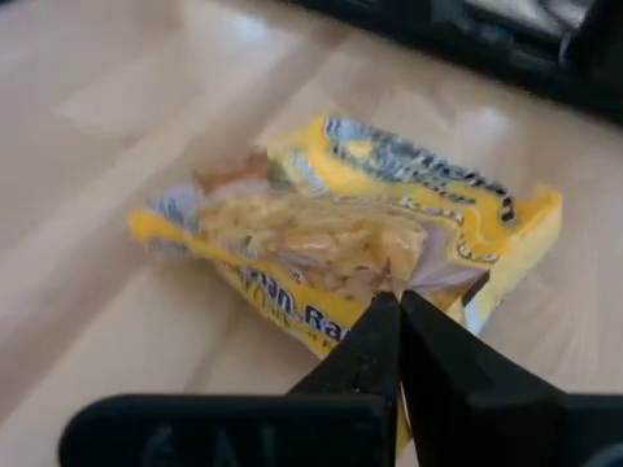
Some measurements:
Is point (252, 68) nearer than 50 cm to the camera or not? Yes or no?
Yes.
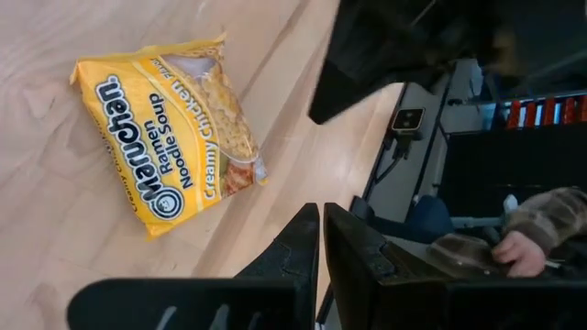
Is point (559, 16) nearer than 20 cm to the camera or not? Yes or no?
Yes.
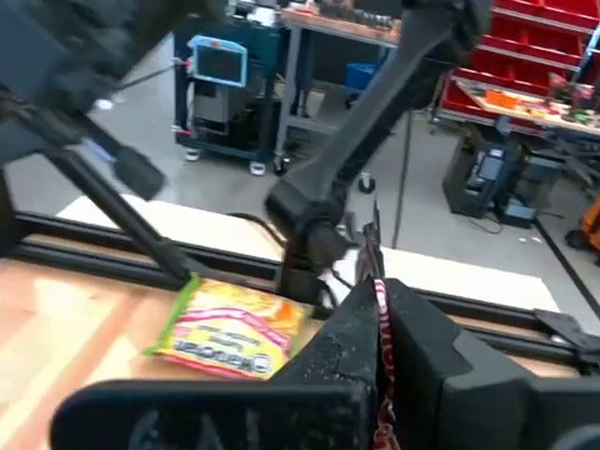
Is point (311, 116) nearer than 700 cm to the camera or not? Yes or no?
Yes.
